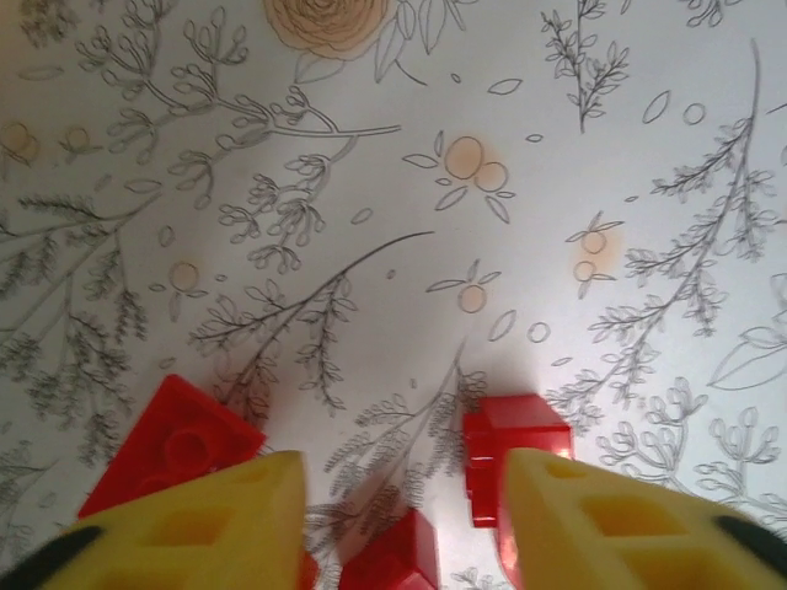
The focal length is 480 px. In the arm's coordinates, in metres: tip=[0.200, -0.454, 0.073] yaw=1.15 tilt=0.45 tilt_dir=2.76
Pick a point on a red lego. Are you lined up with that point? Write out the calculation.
Red lego: pixel (400, 559)
Spot straight below the gripper: (409, 406)
Gap right in the image ≈ -0.002 m
Gap up in the image ≈ -0.039 m
Image right, in the arm's axes = (cos(yaw), sin(yaw)) = (cos(1.15), sin(1.15)) = (0.408, 0.913)
Image up, in the arm's axes = (-sin(yaw), cos(yaw)) = (-0.913, 0.408)
Move = gap right × image right + gap up × image up = -0.002 × (0.408, 0.913) + (-0.039) × (-0.913, 0.408) = (0.035, -0.018) m
Target = tip + move = (0.200, -0.454) + (0.035, -0.018) = (0.235, -0.472) m
Length of the move = √(0.035² + (-0.018)²) = 0.039 m
Lined up (within 0.02 m)? 0.039 ≥ 0.02, so no
